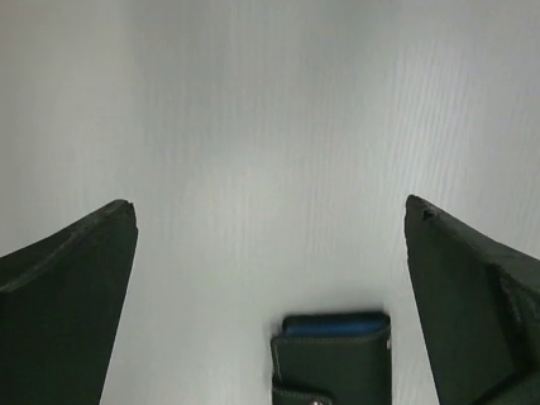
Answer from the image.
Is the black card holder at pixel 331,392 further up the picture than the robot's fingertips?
no
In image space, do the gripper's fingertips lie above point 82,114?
no
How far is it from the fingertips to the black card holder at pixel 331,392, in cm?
22.8 cm
